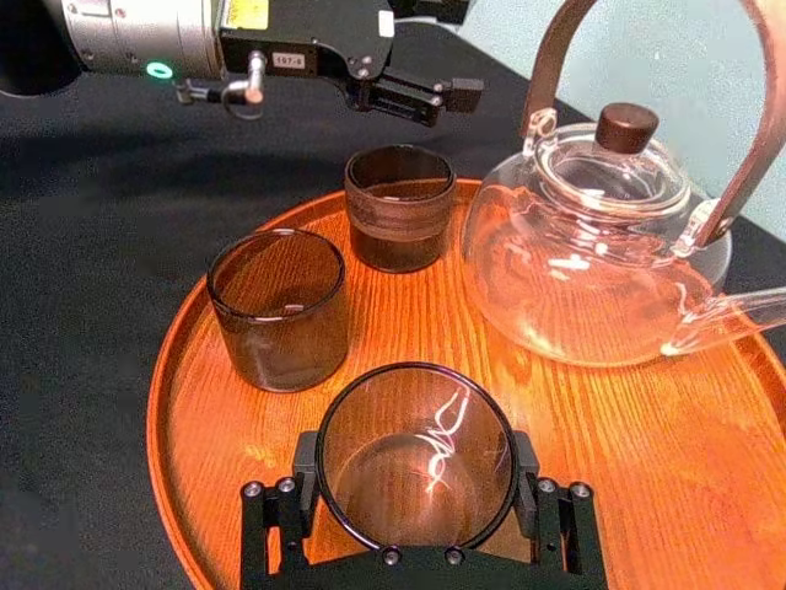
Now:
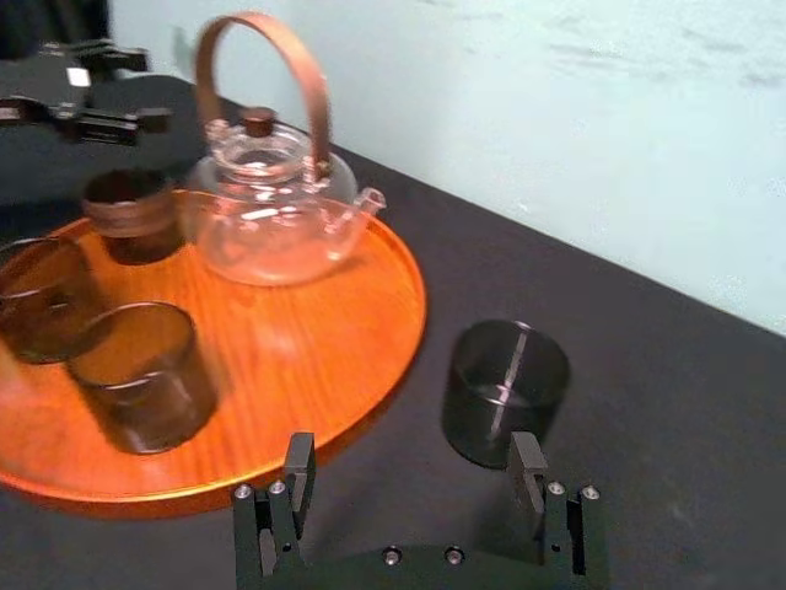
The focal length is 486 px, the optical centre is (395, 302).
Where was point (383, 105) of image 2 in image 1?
[742, 115]
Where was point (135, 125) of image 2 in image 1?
[439, 100]
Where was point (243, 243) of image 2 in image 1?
[538, 295]
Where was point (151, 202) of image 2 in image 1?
[428, 204]
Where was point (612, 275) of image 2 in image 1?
out of view
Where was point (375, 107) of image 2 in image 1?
[723, 115]
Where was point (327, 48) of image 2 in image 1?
[676, 21]
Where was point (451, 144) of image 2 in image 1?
out of view
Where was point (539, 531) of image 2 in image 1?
on the gripper
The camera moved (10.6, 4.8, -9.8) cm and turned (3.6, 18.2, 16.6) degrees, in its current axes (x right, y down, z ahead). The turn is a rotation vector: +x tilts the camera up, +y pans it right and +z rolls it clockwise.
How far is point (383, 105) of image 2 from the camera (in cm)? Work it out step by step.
In image 1: (742, 115)
Lens distortion: small
Without the rotation = (742, 115) rotated by (-3.6, -18.2, -16.6) degrees = (493, 115)
Shift in x = 493 - 383 = 110 px
Pixels from centre = 493 - 395 = 98 px
Depth = (focal length * move right - pixels from centre * move ahead) / shift = (486 * 10.6 - 98 * (-9.8)) / 110 = (5151.6 - (-960.4)) / 110 = 6112 / 110 = 55.6 cm
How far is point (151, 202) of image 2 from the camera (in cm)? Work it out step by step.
In image 1: (428, 204)
Lens distortion: small
Without the rotation = (428, 204) rotated by (-3.6, -18.2, -16.6) degrees = (247, 249)
Shift in x = 247 - 151 = 96 px
Pixels from centre = 247 - 395 = -148 px
Depth = (focal length * move right - pixels from centre * move ahead) / shift = (486 * 10.6 - (-148) * (-9.8)) / 96 = (5151.6 - 1450.4) / 96 = 3701.2 / 96 = 38.6 cm
